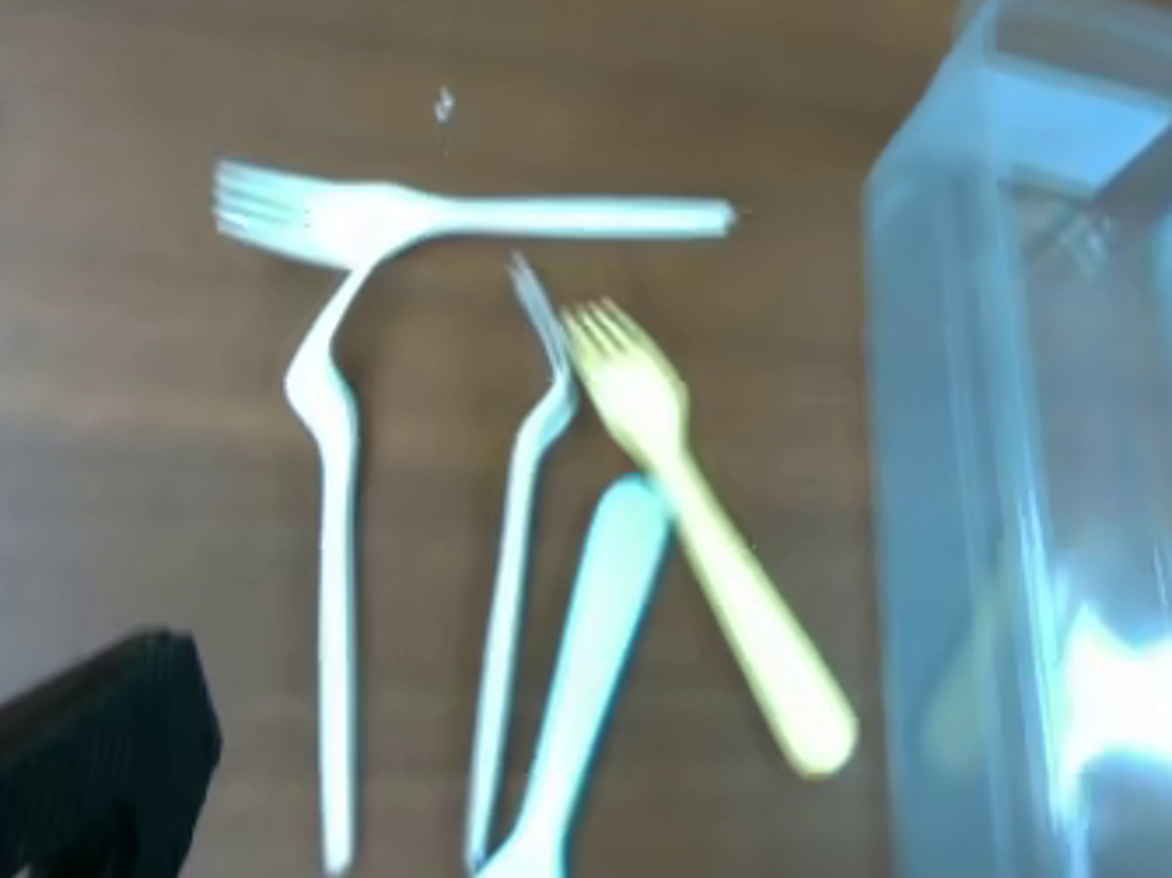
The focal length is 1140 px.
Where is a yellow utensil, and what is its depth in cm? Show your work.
Location: (638, 393)
Edge pixels: (589, 305), (841, 765)
Apparent span = √((841 - 589)² + (765 - 305)²) = 525 px
Actual span ≈ 16.1 cm
Distance = focal length × actual span / apparent span = 1140 × 16.1 / 525 = 35.0 cm
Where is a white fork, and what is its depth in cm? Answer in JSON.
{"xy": [337, 225], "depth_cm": 35.2}
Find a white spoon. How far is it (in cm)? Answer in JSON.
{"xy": [537, 862], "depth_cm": 29.2}
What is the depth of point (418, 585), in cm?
31.5
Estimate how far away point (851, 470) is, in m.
0.378
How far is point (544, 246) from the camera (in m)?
0.375
